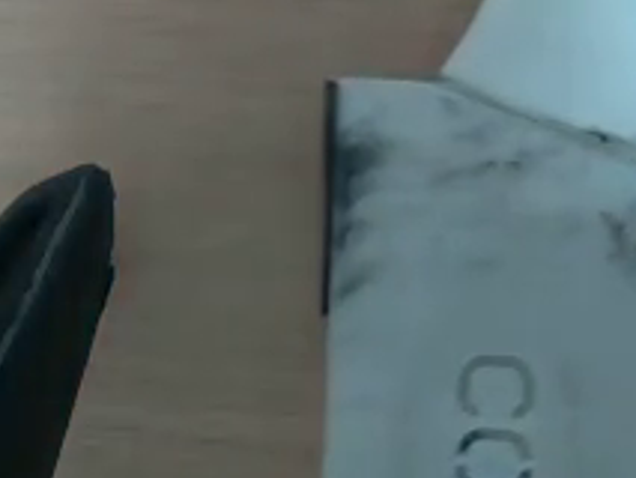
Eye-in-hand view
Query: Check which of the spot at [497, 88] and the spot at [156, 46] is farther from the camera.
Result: The spot at [156, 46].
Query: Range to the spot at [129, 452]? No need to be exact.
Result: 144 mm.
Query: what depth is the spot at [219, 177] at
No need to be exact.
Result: 153 mm.
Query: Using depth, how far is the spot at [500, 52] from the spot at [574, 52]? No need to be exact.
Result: 10 mm.
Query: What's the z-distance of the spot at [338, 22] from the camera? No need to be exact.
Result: 158 mm.
